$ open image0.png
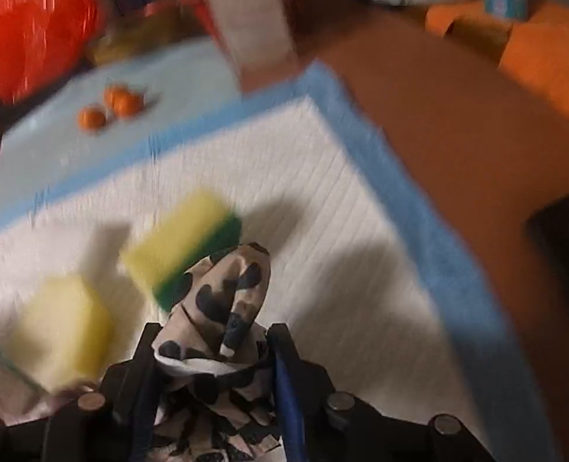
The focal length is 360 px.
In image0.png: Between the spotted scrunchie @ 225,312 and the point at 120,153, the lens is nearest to the spotted scrunchie @ 225,312.
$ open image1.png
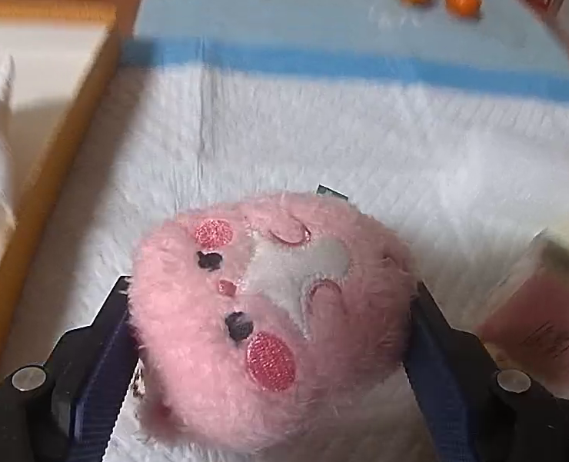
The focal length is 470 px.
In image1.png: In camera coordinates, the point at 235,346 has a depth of 8.8 centimeters.
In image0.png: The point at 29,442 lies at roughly 5.7 centimeters from the camera.
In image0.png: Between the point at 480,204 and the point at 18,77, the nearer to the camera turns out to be the point at 480,204.
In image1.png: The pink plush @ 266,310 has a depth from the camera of 9.1 centimeters.
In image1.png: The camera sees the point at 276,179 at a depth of 22.3 centimeters.
